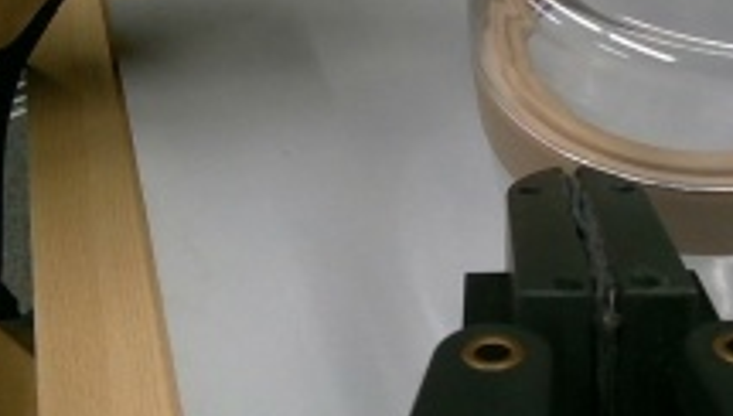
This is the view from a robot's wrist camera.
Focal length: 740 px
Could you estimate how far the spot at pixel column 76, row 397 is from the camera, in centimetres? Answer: About 21.8 centimetres
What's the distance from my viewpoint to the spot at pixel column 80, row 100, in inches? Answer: About 11.3 inches
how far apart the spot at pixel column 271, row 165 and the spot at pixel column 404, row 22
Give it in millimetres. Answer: About 73 millimetres
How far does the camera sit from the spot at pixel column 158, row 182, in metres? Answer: About 0.253 metres
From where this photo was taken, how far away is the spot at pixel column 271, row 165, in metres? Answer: About 0.246 metres
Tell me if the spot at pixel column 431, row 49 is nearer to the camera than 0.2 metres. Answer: No
